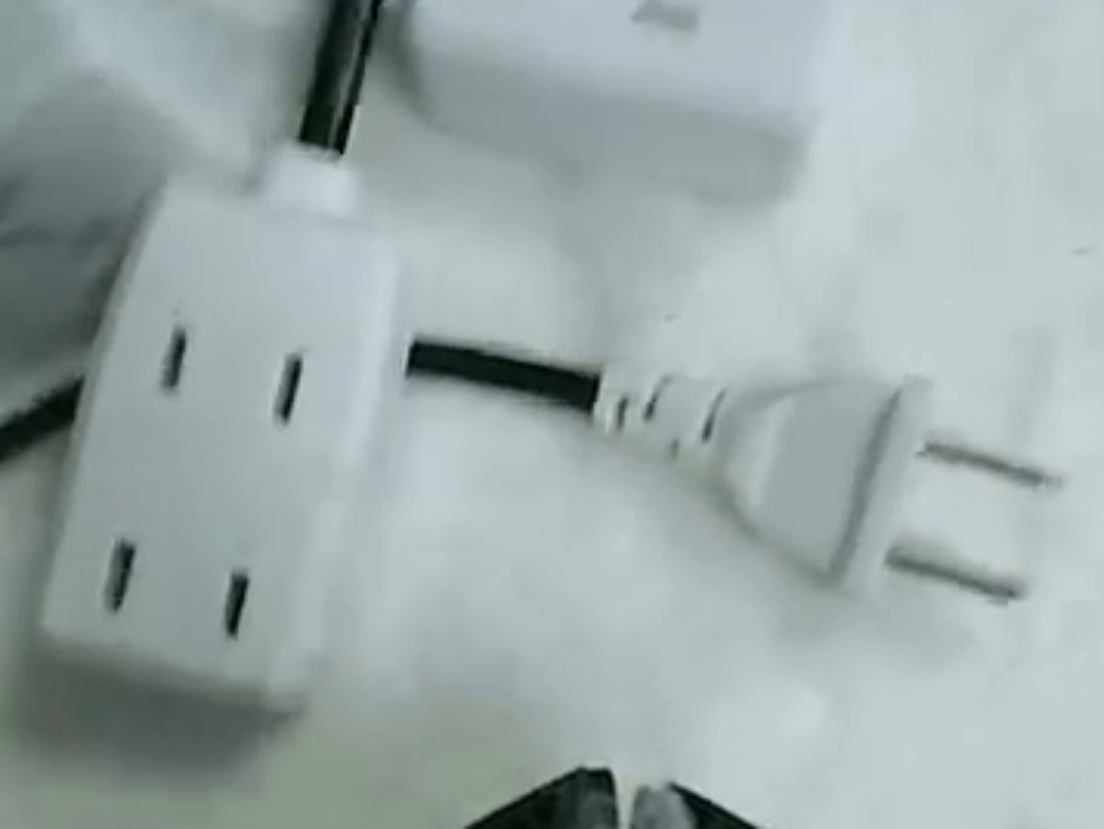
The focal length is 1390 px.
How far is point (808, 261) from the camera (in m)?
0.168
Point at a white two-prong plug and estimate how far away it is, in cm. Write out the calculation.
Location: (817, 459)
Opposite edges: (817, 574), (830, 379)
Size in pixels = sqrt((830 - 817)^2 + (574 - 379)^2) = 195 px
True size: about 2.3 cm
Depth = focal length * true size / size in pixels = 1390 * 2.3 / 195 = 16.4 cm
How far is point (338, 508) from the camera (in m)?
0.148
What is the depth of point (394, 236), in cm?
16.8
